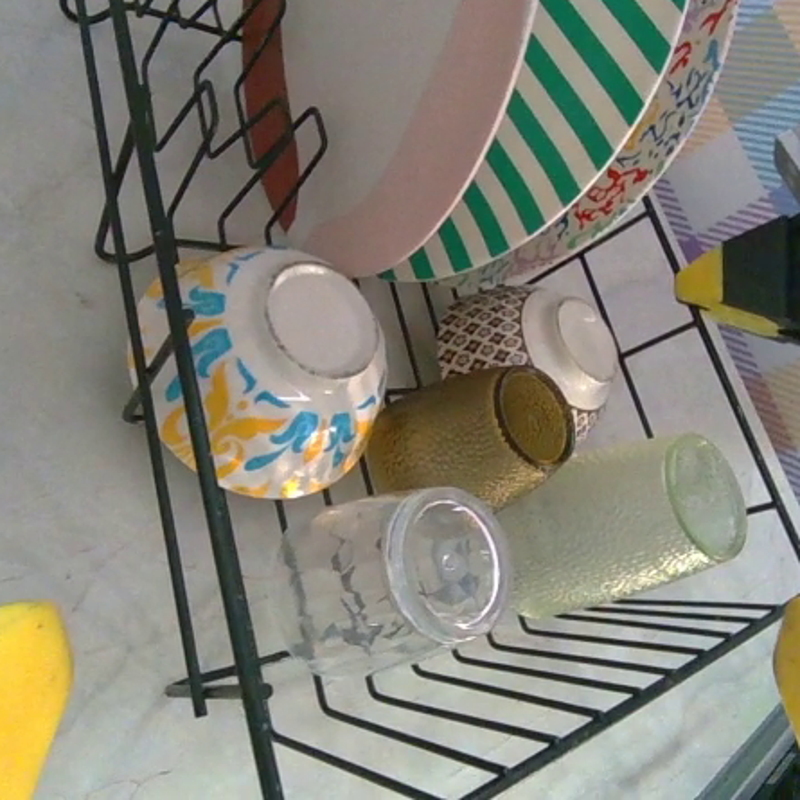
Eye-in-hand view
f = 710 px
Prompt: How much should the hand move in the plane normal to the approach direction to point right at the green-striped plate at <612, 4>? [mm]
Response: right: 75, up: 81

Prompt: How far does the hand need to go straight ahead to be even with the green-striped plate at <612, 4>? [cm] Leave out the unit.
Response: 23.6

